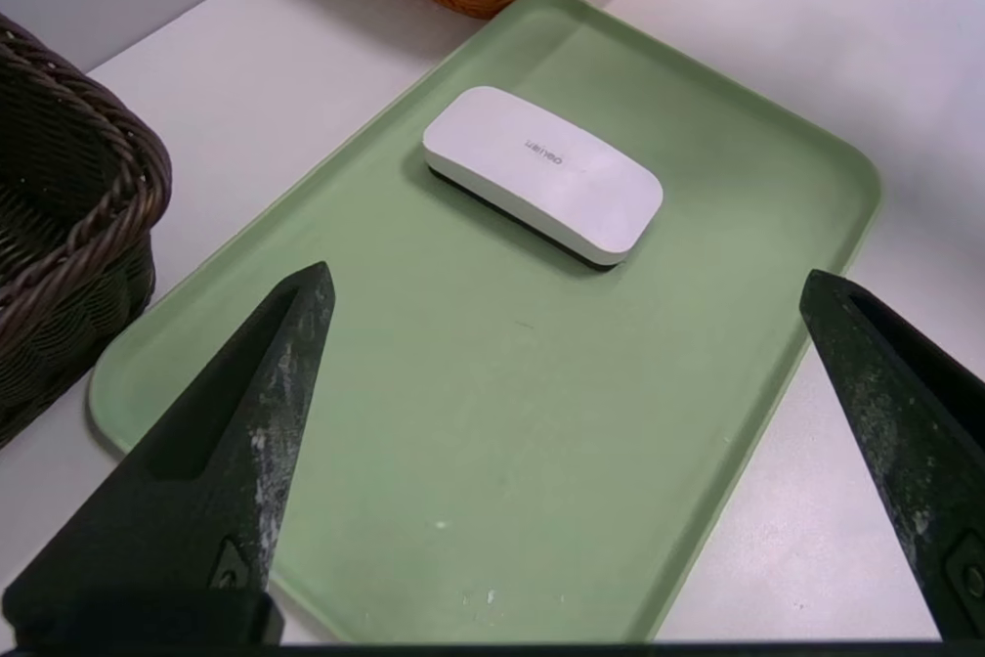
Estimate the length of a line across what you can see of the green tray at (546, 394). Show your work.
Physical size ≈ 27.2 cm
Edges: (264, 212), (741, 470)
Apparent size = √((741 − 264)² + (470 − 212)²) = 542 px
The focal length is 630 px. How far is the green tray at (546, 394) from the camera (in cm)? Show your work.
Depth = focal length × physical size ÷ apparent size = 630 × 27.2 ÷ 542 = 31.6 cm
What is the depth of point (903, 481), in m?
0.090
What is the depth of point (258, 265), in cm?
32.5
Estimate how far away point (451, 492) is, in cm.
27.9
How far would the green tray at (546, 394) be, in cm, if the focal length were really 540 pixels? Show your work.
Depth = focal length × physical size ÷ apparent size = 540 × 27.2 ÷ 542 = 27.1 cm
